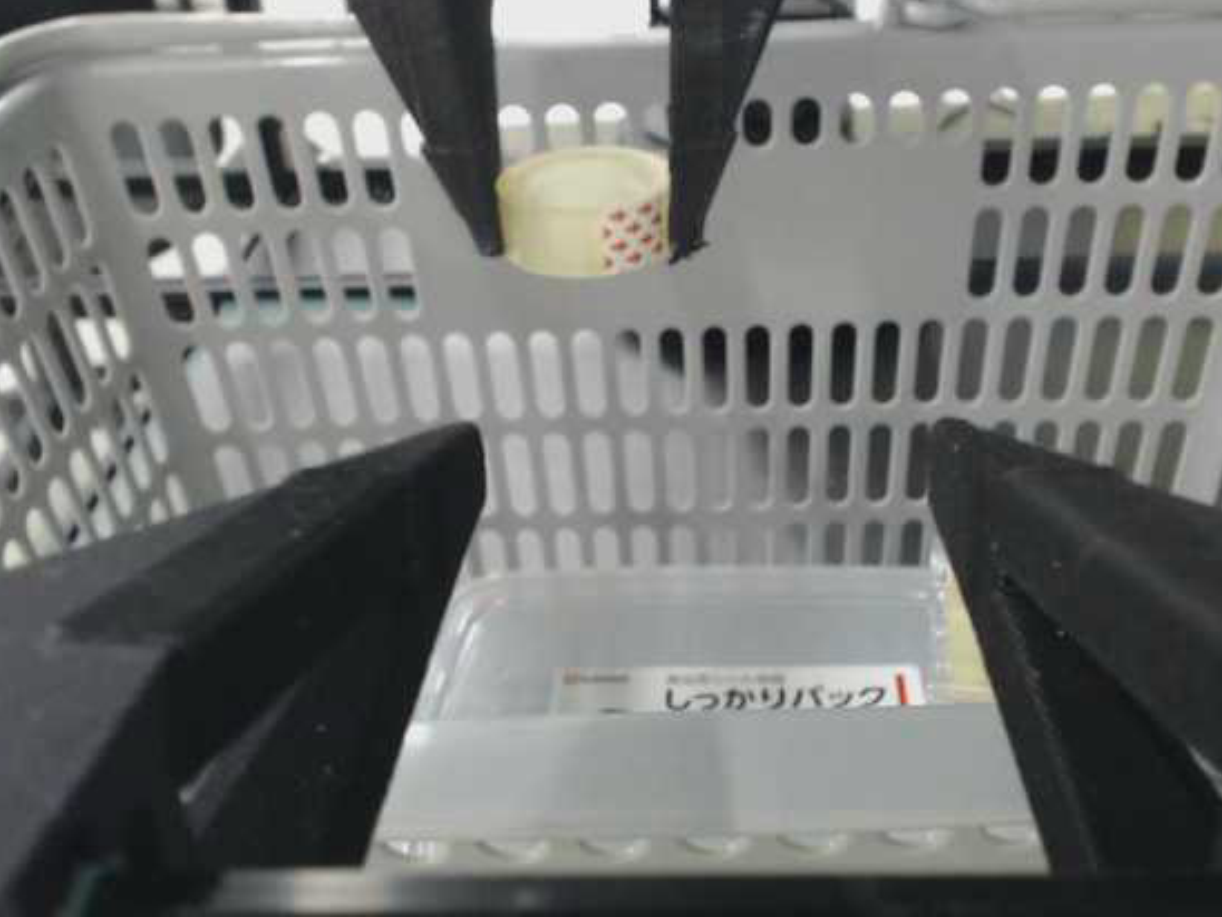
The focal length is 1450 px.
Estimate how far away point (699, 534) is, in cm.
43.1
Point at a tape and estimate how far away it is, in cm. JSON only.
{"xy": [580, 210], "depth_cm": 26.2}
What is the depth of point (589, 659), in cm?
41.1
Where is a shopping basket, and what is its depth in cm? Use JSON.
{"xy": [1133, 248], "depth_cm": 37.5}
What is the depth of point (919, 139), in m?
0.36
